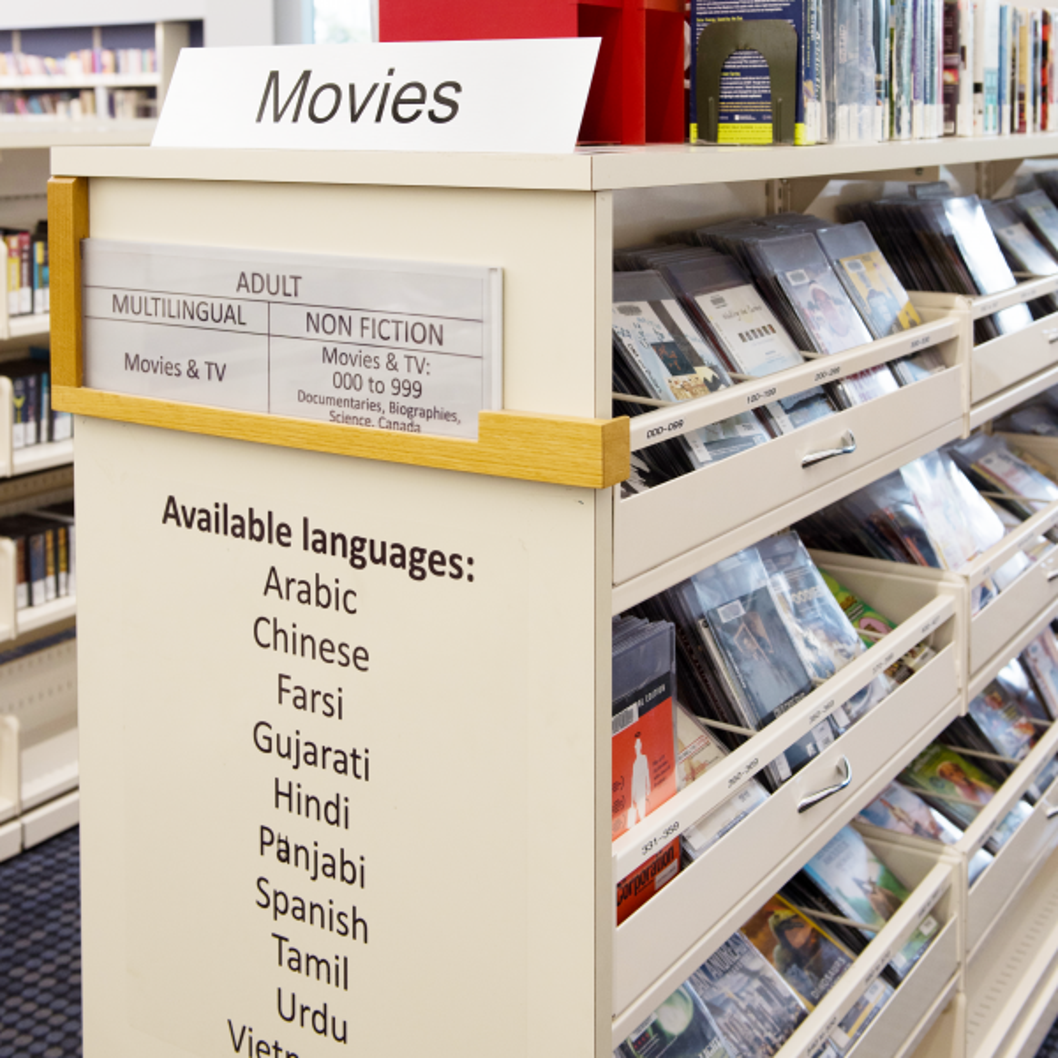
nearer item, the dvd case @ [866, 891] vs the printed shelf label @ [295, 334] - the printed shelf label
distant one of the surface at [154, 704], the surface at [475, 328] - the surface at [154, 704]
viewer distance to the wooden frame trim @ [476, 457] - 134 cm
depth to the white sign board @ [381, 97] - 138 cm
